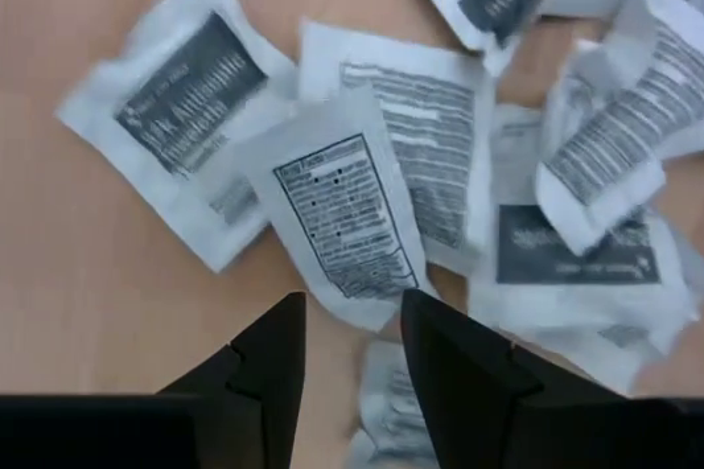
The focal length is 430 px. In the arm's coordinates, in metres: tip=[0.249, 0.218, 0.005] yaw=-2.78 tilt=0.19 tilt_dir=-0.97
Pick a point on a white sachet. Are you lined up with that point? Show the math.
White sachet: at (318, 165)
Spot straight below the gripper: (351, 305)
Gap right in the image: about -0.009 m
Gap up in the image: about 0.035 m
Image right, in the arm's axes = (cos(yaw), sin(yaw)) = (cos(-2.78), sin(-2.78)) = (-0.935, -0.354)
Image up, in the arm's axes = (-sin(yaw), cos(yaw)) = (0.354, -0.935)
Move = gap right * image right + gap up * image up = -0.009 * (-0.935, -0.354) + 0.035 * (0.354, -0.935) = (0.021, -0.030) m
Target = tip + move = (0.249, 0.218) + (0.021, -0.030) = (0.270, 0.188) m
Length of the move = sqrt(0.021^2 + (-0.030)^2) = 0.037 m
Lined up (within 0.02 m)? 0.037 >= 0.02, so no
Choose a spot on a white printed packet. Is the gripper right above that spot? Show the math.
White printed packet: at (190, 93)
Spot straight below the gripper: (351, 305)
Gap right in the image: about -0.038 m
Gap up in the image: about 0.052 m
Image right, in the arm's axes = (cos(yaw), sin(yaw)) = (cos(-2.78), sin(-2.78)) = (-0.935, -0.354)
Image up, in the arm's axes = (-sin(yaw), cos(yaw)) = (0.354, -0.935)
Move = gap right * image right + gap up * image up = -0.038 * (-0.935, -0.354) + 0.052 * (0.354, -0.935) = (0.054, -0.035) m
Target = tip + move = (0.249, 0.218) + (0.054, -0.035) = (0.303, 0.183) m
Length of the move = sqrt(0.054^2 + (-0.035)^2) = 0.064 m
Lined up (within 0.02 m)? 0.064 >= 0.02, so no
